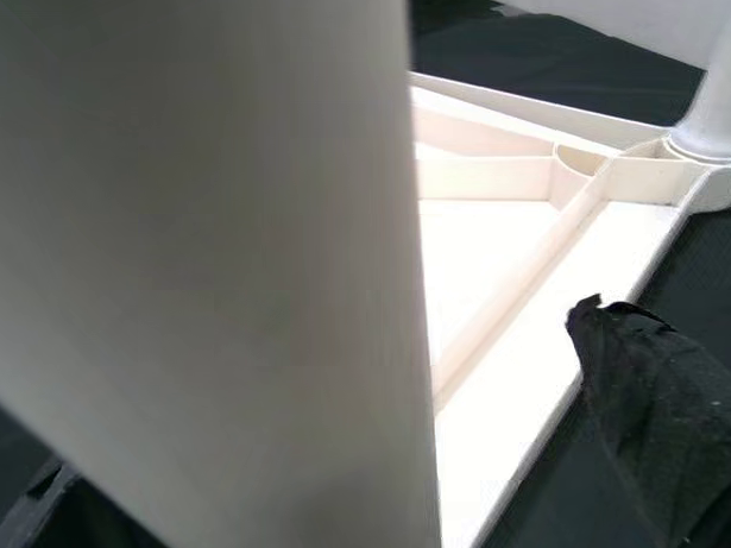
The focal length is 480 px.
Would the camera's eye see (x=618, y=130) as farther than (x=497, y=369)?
Yes

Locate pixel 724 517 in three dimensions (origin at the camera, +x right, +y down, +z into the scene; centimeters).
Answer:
(4.6, 3.1, 6.3)

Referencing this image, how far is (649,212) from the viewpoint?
28.5cm

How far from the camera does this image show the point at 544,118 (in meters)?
0.33

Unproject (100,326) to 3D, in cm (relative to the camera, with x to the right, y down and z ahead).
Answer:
(-2.6, 0.5, 4.7)

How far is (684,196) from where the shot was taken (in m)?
0.28

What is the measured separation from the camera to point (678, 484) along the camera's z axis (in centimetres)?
6.8

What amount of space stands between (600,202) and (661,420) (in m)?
0.26

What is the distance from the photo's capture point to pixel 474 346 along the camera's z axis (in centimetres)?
22.3

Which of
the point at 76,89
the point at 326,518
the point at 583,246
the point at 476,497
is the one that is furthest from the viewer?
the point at 583,246

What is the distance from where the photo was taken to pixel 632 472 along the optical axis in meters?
0.07

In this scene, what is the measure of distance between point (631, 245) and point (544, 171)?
2.62 inches

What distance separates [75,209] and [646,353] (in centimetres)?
8.0

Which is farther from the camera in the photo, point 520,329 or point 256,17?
point 520,329

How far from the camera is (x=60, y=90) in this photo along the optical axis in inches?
1.40

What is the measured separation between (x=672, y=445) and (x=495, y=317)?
0.17 meters

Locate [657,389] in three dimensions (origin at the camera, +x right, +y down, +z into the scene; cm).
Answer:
(4.4, 1.7, 7.2)

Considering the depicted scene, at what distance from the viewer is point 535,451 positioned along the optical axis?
0.610ft

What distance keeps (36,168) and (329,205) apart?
2.6cm

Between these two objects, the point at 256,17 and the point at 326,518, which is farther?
the point at 326,518

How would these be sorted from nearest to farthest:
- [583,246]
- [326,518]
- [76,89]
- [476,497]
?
[76,89] → [326,518] → [476,497] → [583,246]

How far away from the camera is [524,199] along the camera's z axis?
300mm

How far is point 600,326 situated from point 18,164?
0.09m
